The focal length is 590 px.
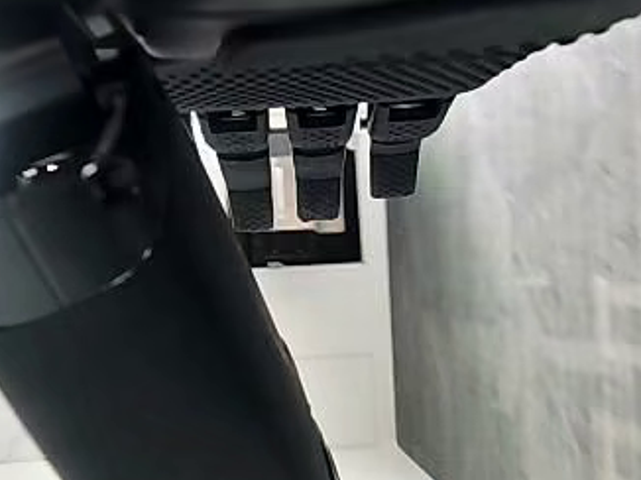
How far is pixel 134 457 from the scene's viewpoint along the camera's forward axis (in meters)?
0.068

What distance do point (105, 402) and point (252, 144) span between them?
105 mm

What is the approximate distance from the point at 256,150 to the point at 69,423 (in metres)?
0.110

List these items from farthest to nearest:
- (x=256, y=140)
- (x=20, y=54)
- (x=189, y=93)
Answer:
(x=256, y=140) > (x=189, y=93) > (x=20, y=54)

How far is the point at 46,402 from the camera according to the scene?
2.54 inches

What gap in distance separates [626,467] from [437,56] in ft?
4.387

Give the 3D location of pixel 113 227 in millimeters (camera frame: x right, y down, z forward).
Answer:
(-22, -1, 60)

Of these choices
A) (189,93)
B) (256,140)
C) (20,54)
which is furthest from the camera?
(256,140)

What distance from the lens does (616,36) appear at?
1.192 meters

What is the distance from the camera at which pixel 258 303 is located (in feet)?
0.254

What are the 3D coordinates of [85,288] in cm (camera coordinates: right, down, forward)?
(-2.5, 0.5, 6.0)

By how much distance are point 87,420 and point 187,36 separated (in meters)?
0.044

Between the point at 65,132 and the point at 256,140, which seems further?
the point at 256,140

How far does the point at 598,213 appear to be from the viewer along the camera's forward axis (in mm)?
1252

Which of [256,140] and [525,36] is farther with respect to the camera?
[256,140]

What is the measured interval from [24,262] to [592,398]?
1402 mm

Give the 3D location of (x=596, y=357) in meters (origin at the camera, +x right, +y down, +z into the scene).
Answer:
(0.552, 0.238, 1.272)

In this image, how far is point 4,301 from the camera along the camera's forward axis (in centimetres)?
6.0

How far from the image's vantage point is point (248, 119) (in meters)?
0.149

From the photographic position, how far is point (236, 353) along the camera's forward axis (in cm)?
7.0

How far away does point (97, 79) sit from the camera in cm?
6.0

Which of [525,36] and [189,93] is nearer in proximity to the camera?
[525,36]
